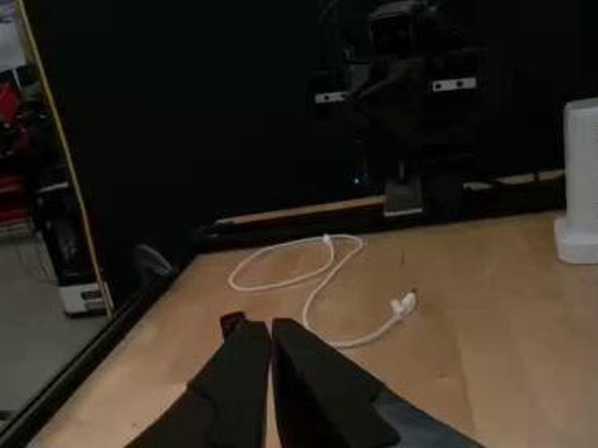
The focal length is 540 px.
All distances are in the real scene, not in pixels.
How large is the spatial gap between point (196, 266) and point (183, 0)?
2.554 feet

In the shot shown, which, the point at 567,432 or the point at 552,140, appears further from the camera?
the point at 552,140

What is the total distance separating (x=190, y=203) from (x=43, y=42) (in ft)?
1.930

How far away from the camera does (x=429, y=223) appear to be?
2.423 ft

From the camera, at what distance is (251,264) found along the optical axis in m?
0.719

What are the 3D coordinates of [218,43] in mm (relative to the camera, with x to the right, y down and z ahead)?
(-192, -424, 1259)

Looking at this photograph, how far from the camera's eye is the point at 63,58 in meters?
1.365

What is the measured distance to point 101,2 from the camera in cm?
129.5

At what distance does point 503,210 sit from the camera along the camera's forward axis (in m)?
0.723

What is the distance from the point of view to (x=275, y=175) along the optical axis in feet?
4.313

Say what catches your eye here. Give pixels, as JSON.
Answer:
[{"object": "cable", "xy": [318, 269]}]

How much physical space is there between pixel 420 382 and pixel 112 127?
120.2 cm

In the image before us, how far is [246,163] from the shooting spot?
1.325 meters

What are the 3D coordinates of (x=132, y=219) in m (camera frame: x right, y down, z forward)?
(-0.470, -0.012, 1.460)

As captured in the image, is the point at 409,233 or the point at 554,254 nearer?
the point at 554,254

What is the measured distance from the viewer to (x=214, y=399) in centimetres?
6.8

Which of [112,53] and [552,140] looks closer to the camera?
[552,140]

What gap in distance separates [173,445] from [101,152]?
148.2 cm
